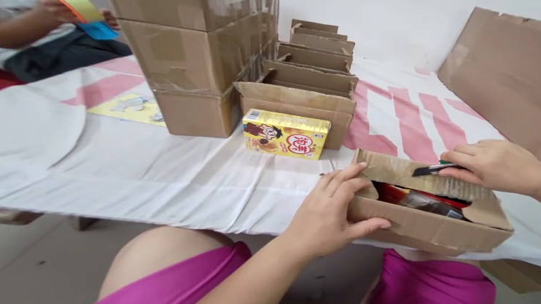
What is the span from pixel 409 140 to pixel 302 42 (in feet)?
1.652

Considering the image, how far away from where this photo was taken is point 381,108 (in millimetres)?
665

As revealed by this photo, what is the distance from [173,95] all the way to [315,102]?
24.8cm

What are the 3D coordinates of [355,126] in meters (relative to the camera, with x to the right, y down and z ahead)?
(0.222, -0.088, 0.596)

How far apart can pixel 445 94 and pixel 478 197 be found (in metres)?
0.787

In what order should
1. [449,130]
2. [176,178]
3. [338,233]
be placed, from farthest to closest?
[449,130]
[176,178]
[338,233]

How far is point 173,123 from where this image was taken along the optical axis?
1.759 ft

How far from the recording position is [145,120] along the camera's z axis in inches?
24.68

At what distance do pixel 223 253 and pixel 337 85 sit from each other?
0.414 meters

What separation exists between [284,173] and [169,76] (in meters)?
0.295

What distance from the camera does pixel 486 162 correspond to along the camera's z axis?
0.224m

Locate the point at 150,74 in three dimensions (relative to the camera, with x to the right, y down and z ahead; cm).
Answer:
(-18.5, -16.8, 43.7)

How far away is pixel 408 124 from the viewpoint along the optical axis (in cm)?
60.5

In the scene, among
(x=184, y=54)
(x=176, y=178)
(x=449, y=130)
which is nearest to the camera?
(x=184, y=54)

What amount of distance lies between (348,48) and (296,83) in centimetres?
35.3

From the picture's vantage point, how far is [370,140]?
55.0cm

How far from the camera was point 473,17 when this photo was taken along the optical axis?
24.99 inches

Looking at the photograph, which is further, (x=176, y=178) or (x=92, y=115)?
(x=92, y=115)

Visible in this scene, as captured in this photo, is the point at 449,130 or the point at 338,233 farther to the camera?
the point at 449,130

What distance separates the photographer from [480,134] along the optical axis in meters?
0.564

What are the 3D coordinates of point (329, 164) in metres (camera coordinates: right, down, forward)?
(0.121, 0.039, 0.495)

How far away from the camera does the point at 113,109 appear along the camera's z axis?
0.660 metres

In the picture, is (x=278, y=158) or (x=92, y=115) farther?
(x=92, y=115)
